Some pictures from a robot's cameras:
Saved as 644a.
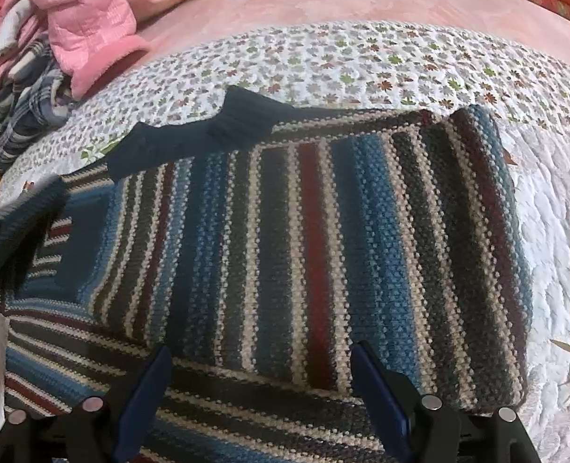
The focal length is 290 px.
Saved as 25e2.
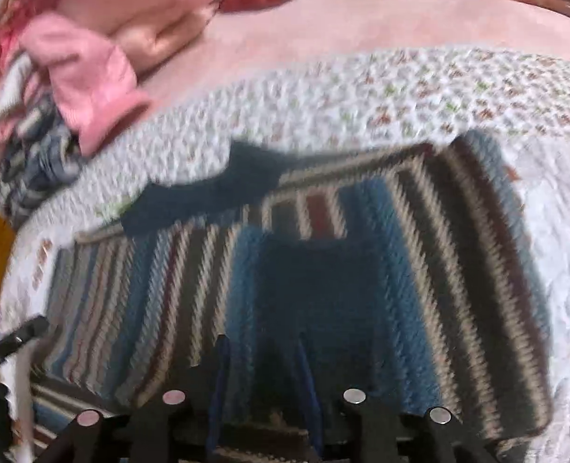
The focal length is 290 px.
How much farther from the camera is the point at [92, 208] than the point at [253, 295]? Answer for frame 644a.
8.3 centimeters
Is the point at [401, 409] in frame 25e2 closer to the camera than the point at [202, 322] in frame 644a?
Yes
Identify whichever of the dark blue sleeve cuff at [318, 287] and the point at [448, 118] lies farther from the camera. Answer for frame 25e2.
The point at [448, 118]
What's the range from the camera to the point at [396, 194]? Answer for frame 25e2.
17.0 centimeters
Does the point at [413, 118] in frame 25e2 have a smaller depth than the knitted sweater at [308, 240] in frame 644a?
No
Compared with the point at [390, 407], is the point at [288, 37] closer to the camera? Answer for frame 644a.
No
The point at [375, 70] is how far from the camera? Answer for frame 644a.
23.0 centimeters
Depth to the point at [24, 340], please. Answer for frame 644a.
21.6 centimeters
